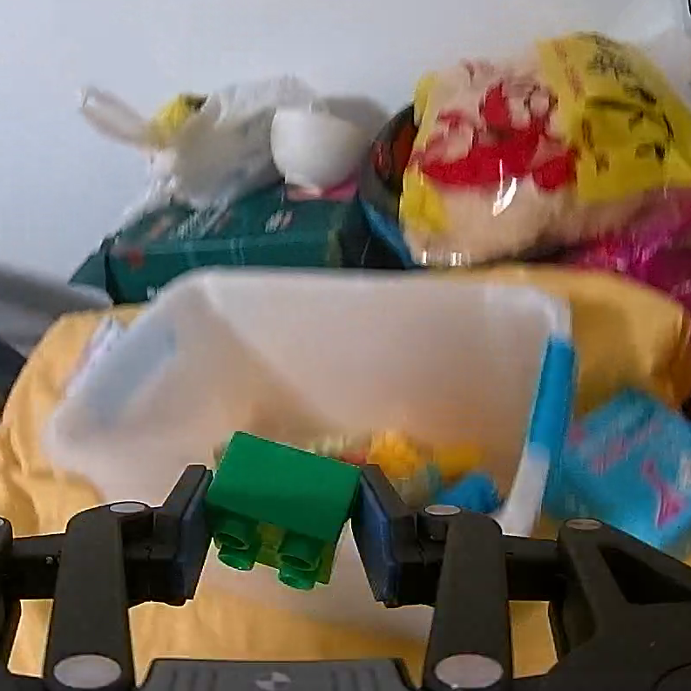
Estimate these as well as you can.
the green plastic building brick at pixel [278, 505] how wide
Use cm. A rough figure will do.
around 3 cm
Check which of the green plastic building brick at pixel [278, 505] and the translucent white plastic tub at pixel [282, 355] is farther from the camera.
the translucent white plastic tub
